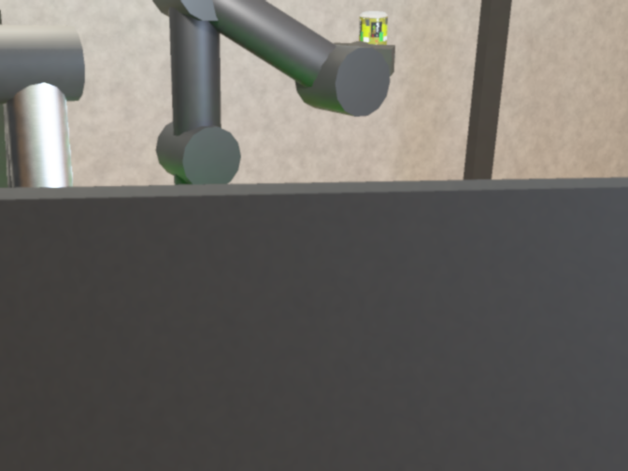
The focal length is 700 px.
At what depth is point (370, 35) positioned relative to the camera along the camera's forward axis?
1312 millimetres

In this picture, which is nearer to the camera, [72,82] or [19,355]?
[19,355]

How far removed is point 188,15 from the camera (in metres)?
1.087

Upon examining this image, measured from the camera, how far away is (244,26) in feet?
3.573

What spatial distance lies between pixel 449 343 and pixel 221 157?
879 mm

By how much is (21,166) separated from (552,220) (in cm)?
42.4

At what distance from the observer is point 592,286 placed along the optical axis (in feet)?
1.109

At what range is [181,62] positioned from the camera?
111.7cm

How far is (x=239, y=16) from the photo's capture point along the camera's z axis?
108.4 cm

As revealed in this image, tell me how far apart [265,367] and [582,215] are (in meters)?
0.161

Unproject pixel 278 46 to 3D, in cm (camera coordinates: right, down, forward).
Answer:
(-5.5, -29.7, 109.2)

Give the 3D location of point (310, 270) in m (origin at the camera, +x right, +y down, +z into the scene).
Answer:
(-0.001, 0.015, 0.304)

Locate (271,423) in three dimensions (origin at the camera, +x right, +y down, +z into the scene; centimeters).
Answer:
(-2.0, 8.7, 32.2)

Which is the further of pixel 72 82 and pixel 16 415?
pixel 72 82

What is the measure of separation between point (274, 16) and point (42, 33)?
0.583 metres

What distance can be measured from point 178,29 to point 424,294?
0.900 metres

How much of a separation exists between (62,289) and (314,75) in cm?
87.1

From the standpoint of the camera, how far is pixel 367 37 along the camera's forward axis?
131.6cm

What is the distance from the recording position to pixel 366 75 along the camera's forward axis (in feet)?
3.582

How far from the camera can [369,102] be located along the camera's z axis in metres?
1.109
